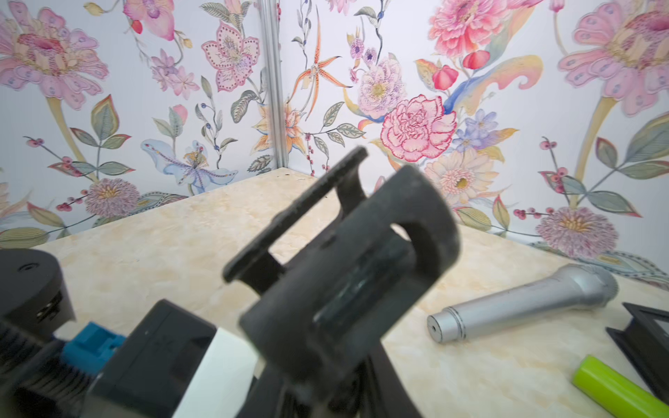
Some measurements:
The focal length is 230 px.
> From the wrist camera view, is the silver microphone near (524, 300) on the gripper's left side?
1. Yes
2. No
2. No
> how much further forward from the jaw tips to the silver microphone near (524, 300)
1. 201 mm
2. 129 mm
2. 129 mm
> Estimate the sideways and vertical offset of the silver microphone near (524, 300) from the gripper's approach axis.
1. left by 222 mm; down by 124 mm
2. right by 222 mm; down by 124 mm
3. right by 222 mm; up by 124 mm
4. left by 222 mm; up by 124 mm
2. right by 222 mm; down by 124 mm
